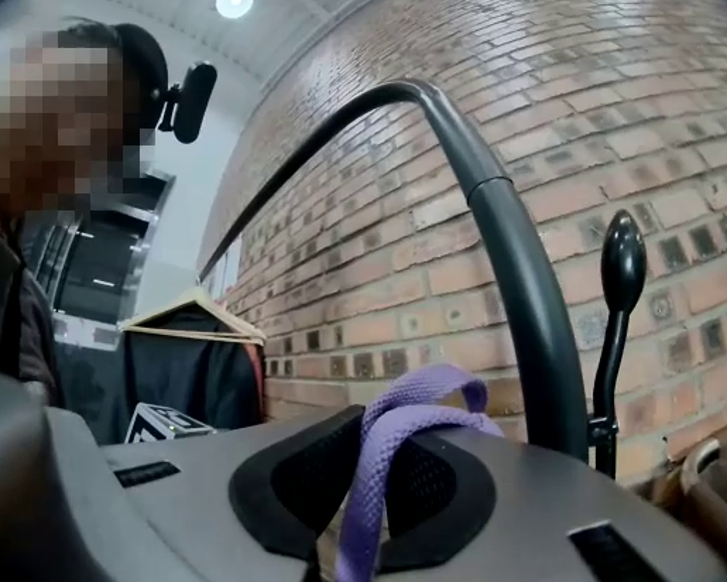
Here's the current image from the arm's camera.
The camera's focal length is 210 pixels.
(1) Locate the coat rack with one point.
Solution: x=524, y=283
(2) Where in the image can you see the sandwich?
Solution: I can't find the sandwich in this picture.
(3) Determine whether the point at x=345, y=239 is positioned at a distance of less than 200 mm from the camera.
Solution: nope
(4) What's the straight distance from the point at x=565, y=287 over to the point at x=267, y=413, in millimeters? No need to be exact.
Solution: 765 mm
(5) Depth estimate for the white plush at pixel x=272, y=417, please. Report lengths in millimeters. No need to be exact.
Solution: I don't see any white plush in this image.
